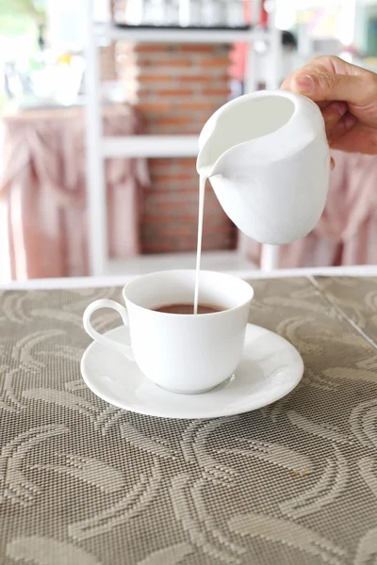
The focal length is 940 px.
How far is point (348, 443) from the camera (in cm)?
57.2
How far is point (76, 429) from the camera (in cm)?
58.3
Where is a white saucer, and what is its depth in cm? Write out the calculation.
Pixel: (226, 399)
Opposite edges: (87, 384), (302, 375)
Apparent size = √((302 − 87)² + (384 − 375)²) = 215 px
Real size ≈ 14.2 cm
Depth = focal length × real size / apparent size = 940 × 14.2 / 215 = 62.1 cm
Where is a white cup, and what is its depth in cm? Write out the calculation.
Pixel: (181, 334)
Opposite edges: (85, 323), (243, 330)
Apparent size = √((243 − 85)² + (330 − 323)²) = 158 px
Real size ≈ 10.2 cm
Depth = focal length × real size / apparent size = 940 × 10.2 / 158 = 60.7 cm
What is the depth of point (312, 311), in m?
0.763
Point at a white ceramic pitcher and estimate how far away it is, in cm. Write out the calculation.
Pixel: (269, 164)
Opposite edges: (252, 94), (286, 241)
Apparent size = √((286 − 252)² + (241 − 94)²) = 151 px
Real size ≈ 10.0 cm
Depth = focal length × real size / apparent size = 940 × 10.0 / 151 = 62.3 cm
